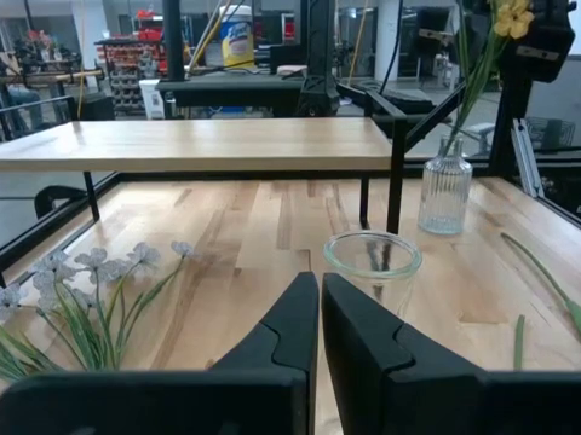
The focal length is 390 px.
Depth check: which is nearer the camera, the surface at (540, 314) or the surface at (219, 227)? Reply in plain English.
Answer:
In the comparison between the surface at (540, 314) and the surface at (219, 227), the closer to the camera is the surface at (540, 314).
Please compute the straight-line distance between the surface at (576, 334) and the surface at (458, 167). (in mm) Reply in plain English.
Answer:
The segment joining the surface at (576, 334) and the surface at (458, 167) has a length of 242 millimeters.
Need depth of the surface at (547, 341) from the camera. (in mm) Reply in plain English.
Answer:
Along the camera's viewing axis, the surface at (547, 341) is 350 millimeters out.
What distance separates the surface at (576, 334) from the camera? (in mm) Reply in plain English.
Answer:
Seen from the camera, the surface at (576, 334) lies at a depth of 359 millimeters.
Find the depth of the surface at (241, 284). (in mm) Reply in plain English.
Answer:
The camera is separated from the surface at (241, 284) by 454 millimeters.
